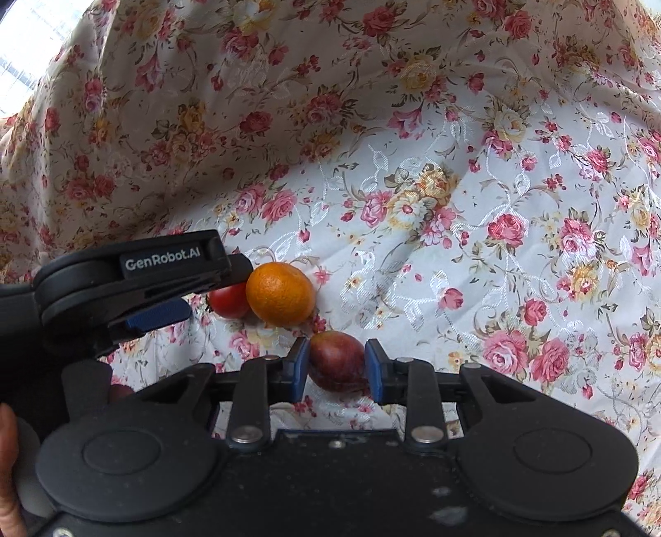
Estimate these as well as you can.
Quick check: width of the orange at x=279, y=291? Answer in metres.
=> 0.044 meters.
I want to know how far the tomato at x=228, y=302 is from the floral cloth at x=455, y=165. Answer in metres.
=> 0.184 meters.
The orange at x=279, y=291 is how far from the camera? Answer in metres.
=> 0.178 meters.
